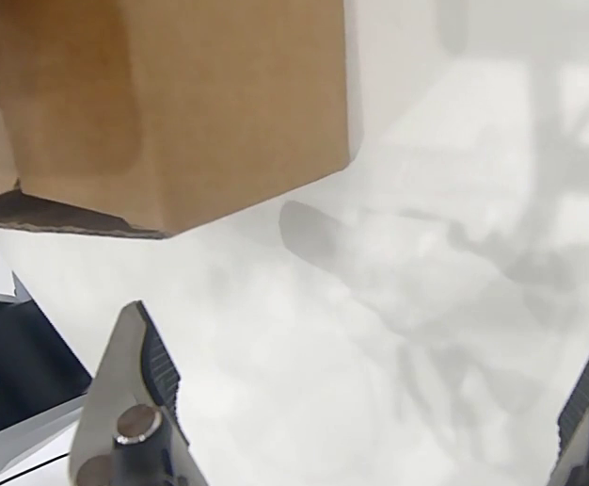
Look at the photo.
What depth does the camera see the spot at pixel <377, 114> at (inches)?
~5.6 in

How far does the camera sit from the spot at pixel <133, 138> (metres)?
~0.087 m

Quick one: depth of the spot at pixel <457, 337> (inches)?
~6.0 in

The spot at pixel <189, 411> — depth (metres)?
~0.259 m

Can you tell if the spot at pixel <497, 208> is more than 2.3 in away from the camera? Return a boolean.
true

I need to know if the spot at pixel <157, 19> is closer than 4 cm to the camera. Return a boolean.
false

